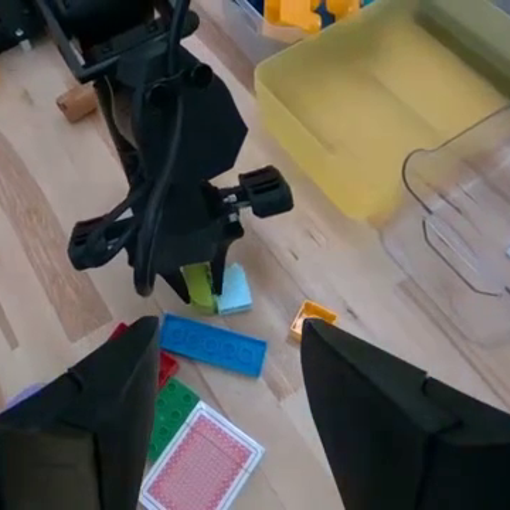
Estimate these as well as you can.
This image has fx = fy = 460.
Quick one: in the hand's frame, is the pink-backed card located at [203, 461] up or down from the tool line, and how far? down 22.7 centimeters
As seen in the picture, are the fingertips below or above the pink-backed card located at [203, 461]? above
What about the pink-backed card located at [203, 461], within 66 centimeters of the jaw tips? yes
